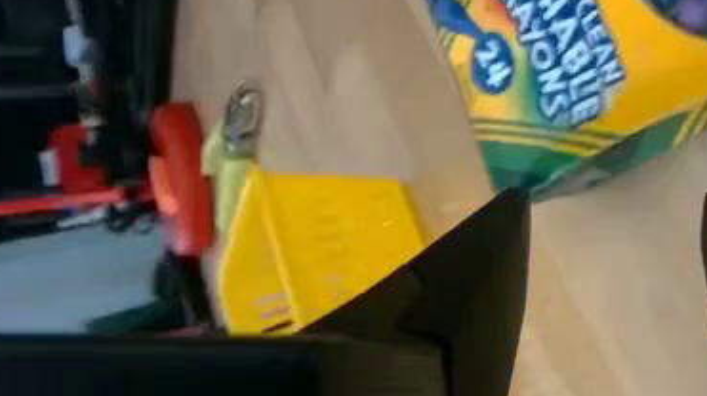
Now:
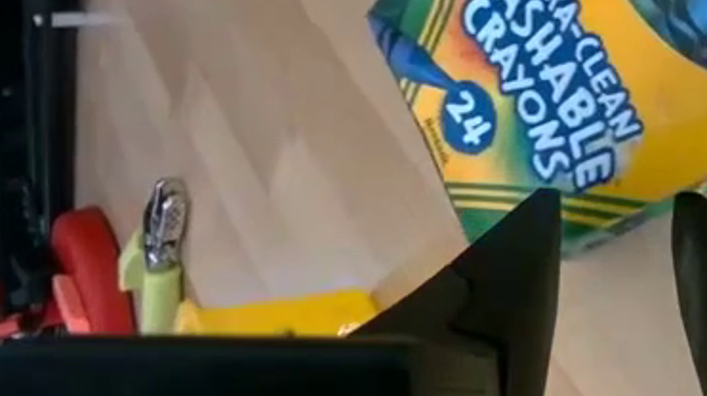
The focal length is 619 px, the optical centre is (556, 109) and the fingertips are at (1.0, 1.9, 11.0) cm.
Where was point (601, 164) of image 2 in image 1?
[591, 105]
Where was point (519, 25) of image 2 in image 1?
out of view
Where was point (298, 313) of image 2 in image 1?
[345, 190]
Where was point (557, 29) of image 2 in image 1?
out of view
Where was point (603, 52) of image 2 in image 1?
[597, 9]
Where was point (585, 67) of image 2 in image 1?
[584, 22]
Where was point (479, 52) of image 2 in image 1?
[503, 8]
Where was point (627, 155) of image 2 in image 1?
[612, 97]
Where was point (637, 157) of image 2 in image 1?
[619, 99]
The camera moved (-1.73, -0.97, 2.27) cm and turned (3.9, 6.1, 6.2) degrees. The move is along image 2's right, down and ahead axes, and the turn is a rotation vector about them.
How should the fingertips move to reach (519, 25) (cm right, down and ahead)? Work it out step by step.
In image 1: out of view, so can't triangulate
Depth by eye ≈ 11.8 cm
Right of the camera = (x - centre x) · depth / focal length = (519 - 556) · 11.8 / 619 = -0.7 cm
Down from the camera = (y - centre y) · depth / focal length = (25 - 109) · 11.8 / 619 = -1.6 cm
From the fingertips = (right, down, depth) - fingertips = (-0.7, -1.6, 11.8) - (1.0, 1.9, 11.0) = (-1.7, -3.5, 0.8) cm
Would the fingertips close on that exact spot? no
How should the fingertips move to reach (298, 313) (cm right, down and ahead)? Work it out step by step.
In image 1: (345, 190)
Lens distortion: small
Corrected for the turn = (345, 190) rotated by (-3.9, -6.1, -6.2) degrees = (278, 265)
Disparity in y = 265 - 313 = -48 px
Pixels from centre = 265 - 109 = 156 px
Depth = (focal length · move down - pixels from centre · move ahead) / disparity = (619 · (-0.97) - 156 · 2.27) / (-48) = (-600.43 - 354.12) / (-48) = -954.55 / (-48) = 19.9 cm
Right of the camera = (x - centre x) · depth / focal length = (298 - 556) · 19.9 / 619 = -8.3 cm
Down from the camera = (y - centre y) · depth / focal length = (313 - 109) · 19.9 / 619 = 6.6 cm
From the fingertips = (right, down, depth) - fingertips = (-8.3, 6.6, 19.9) - (1.0, 1.9, 11.0) = (-9.3, 4.7, 8.9) cm
Would the fingertips close on that exact spot? no
